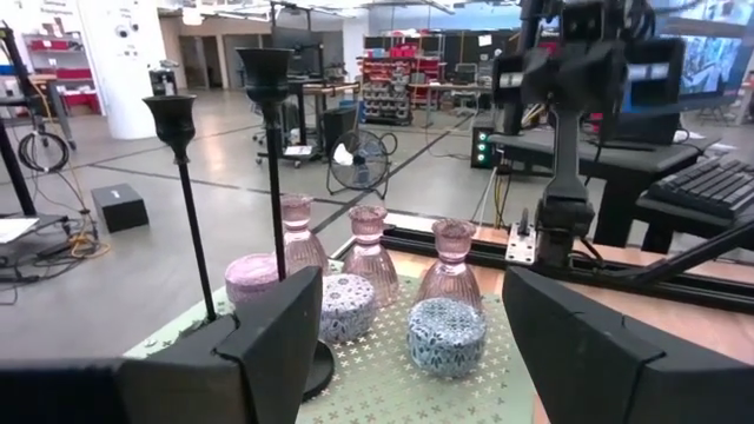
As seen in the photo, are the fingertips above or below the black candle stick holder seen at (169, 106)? In the photo, the fingertips are below the black candle stick holder seen at (169, 106).
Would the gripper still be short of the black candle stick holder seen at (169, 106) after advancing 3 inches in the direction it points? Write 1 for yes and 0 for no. 1
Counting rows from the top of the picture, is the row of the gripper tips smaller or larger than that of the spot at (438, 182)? The row number is larger for the gripper tips.
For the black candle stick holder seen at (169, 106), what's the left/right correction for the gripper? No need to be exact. It comes to 15 centimeters left.
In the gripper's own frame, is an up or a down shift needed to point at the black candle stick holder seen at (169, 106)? The gripper should go up.
